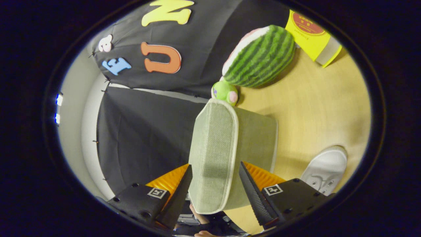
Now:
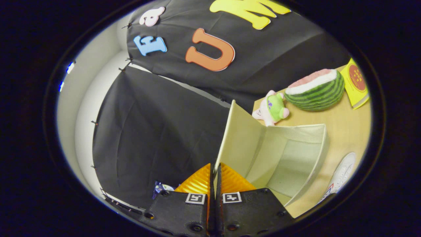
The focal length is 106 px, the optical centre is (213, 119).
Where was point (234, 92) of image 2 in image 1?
[200, 86]
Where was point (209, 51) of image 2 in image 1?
[159, 58]
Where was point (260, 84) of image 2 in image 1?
[218, 72]
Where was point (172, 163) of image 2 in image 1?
[165, 163]
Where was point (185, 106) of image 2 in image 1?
[163, 110]
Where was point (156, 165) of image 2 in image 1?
[153, 168]
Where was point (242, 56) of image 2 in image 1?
[186, 52]
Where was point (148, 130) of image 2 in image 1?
[138, 138]
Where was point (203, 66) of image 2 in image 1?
[163, 72]
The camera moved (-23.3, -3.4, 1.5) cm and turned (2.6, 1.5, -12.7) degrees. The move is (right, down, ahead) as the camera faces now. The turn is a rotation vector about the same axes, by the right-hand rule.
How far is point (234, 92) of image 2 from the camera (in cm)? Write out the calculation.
Same point in image 1: (200, 86)
Lens distortion: too large to triangulate
Depth by eye ≈ 83.3 cm
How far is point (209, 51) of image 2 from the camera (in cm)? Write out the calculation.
Same point in image 1: (159, 58)
Lens distortion: too large to triangulate
Depth by eye ≈ 50.3 cm
